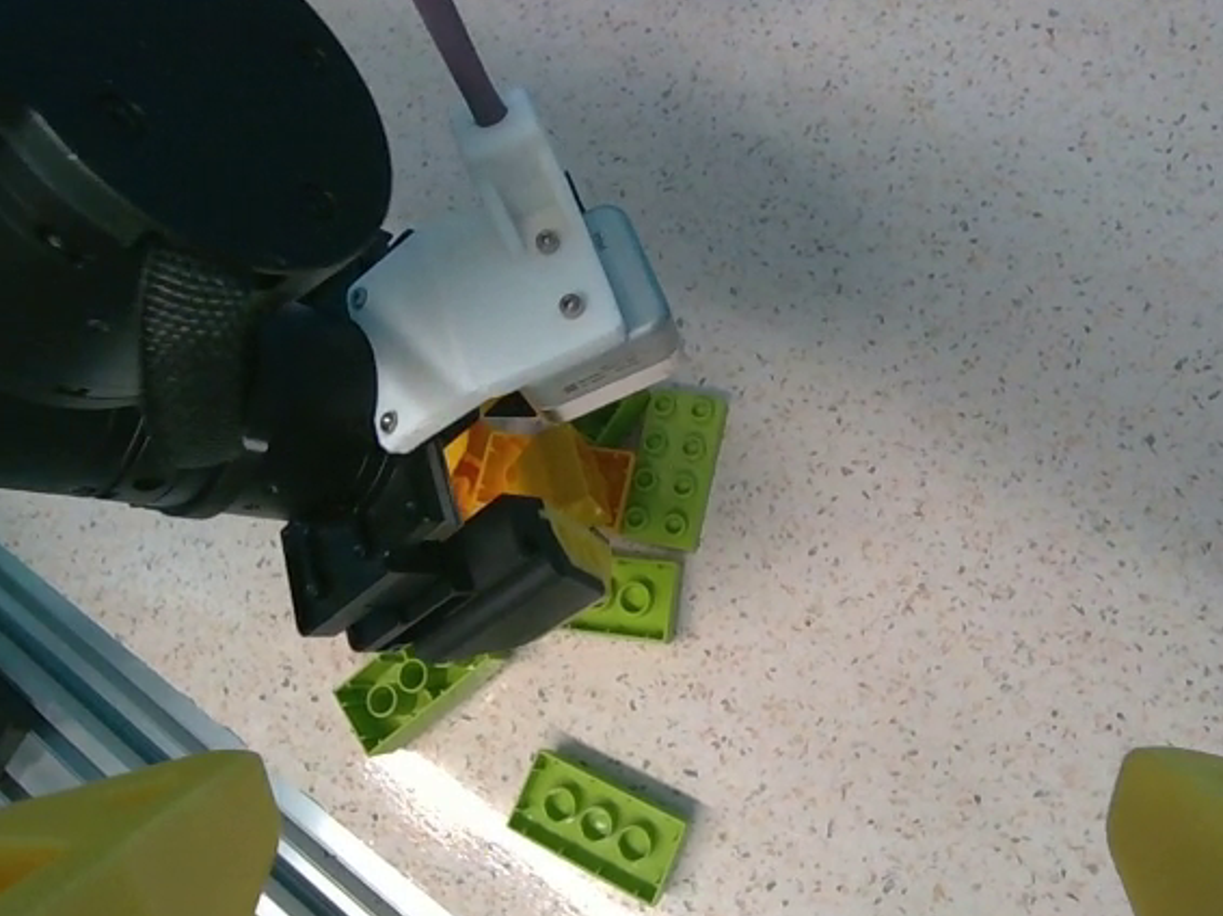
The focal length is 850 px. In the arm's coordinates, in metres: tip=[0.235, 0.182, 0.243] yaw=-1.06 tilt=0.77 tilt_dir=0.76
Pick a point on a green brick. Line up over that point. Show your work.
Green brick: at (614, 834)
Going straight down, the gripper lands at: (833, 740)
Error right in the picture ≈ -0.081 m
Error up in the picture ≈ -0.034 m
Picture right, in the arm's axes = (cos(yaw), sin(yaw)) = (cos(-1.06), sin(-1.06)) = (0.489, -0.872)
Picture up, in the arm's axes = (-sin(yaw), cos(yaw)) = (0.872, 0.489)
Move = error right * picture right + error up * picture up = -0.081 * (0.489, -0.872) + (-0.034) * (0.872, 0.489) = (-0.069, 0.054) m
Goal = tip + move = (0.235, 0.182) + (-0.069, 0.054) = (0.166, 0.236) m
Length of the move = sqrt((-0.069)^2 + 0.054^2) = 0.088 m
Lined up before moving (within 0.02 m)? 0.088 >= 0.02, so no
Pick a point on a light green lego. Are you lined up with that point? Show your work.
Light green lego: at (638, 608)
Going straight down, the gripper lands at: (833, 740)
Error right in the picture ≈ -0.072 m
Error up in the picture ≈ 0.050 m
Picture right, in the arm's axes = (cos(yaw), sin(yaw)) = (cos(-1.06), sin(-1.06)) = (0.489, -0.872)
Picture up, in the arm's axes = (-sin(yaw), cos(yaw)) = (0.872, 0.489)
Move = error right * picture right + error up * picture up = -0.072 * (0.489, -0.872) + 0.050 * (0.872, 0.489) = (0.008, 0.087) m
Goal = tip + move = (0.235, 0.182) + (0.008, 0.087) = (0.243, 0.269) m
Length of the move = sqrt(0.008^2 + 0.087^2) = 0.087 m
Lined up (within 0.02 m)? 0.087 >= 0.02, so no
